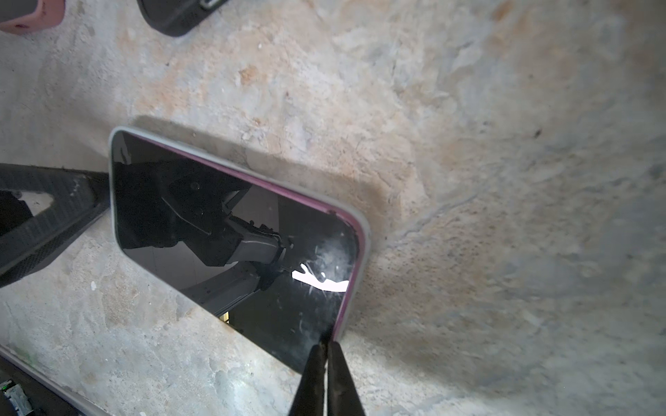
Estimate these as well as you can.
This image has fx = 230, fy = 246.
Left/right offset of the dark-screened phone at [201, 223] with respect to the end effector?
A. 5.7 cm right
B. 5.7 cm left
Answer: B. 5.7 cm left
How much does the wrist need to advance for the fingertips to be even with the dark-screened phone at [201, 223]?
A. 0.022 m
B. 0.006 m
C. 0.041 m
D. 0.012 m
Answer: C. 0.041 m
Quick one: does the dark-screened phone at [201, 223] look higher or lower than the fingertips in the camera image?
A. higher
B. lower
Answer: A. higher
